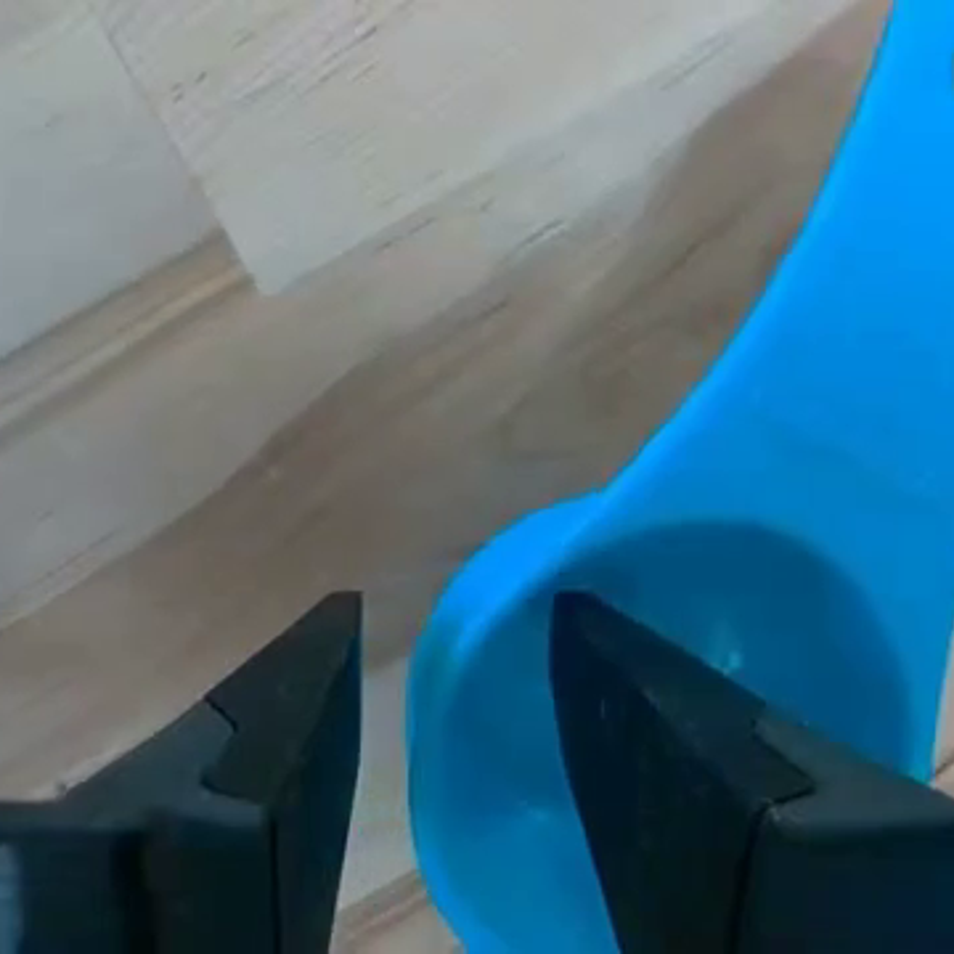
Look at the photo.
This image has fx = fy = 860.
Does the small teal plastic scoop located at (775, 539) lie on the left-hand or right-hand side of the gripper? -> right
